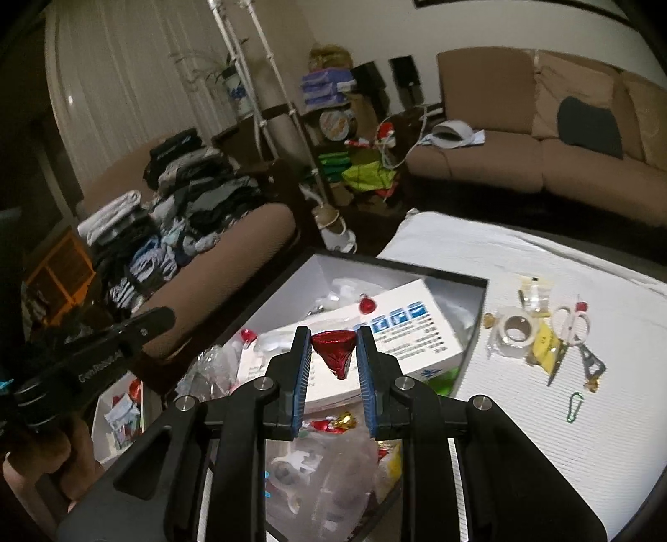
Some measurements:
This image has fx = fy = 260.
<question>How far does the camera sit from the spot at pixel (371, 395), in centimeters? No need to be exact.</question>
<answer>Around 8 centimeters</answer>
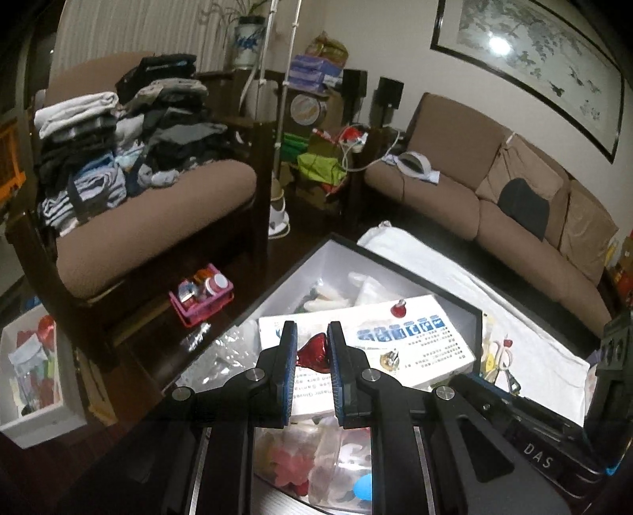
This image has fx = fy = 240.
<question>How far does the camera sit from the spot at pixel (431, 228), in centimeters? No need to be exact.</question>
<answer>Around 105 centimeters</answer>
